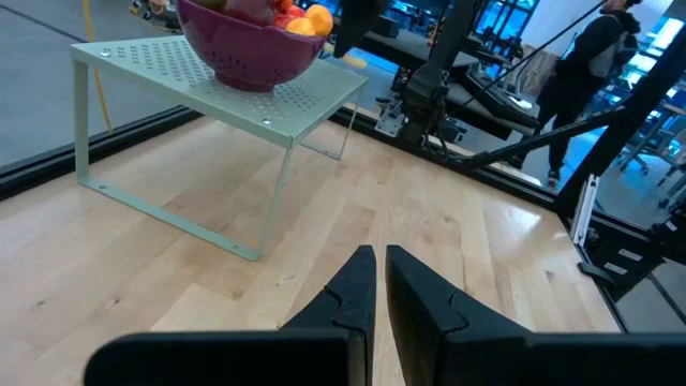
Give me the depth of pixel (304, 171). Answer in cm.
57 cm

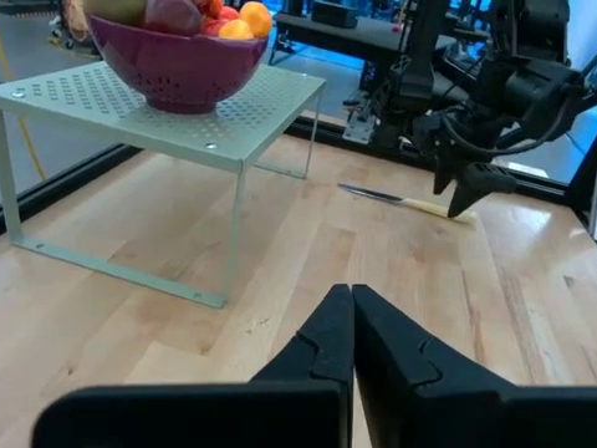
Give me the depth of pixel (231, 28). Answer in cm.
32 cm

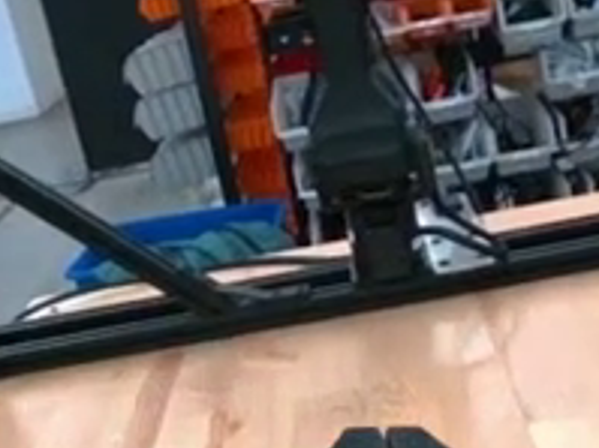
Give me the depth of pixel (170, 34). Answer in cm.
288 cm

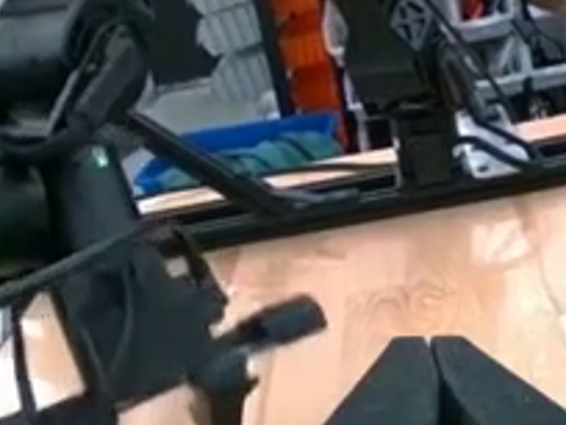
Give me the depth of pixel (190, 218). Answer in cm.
83 cm

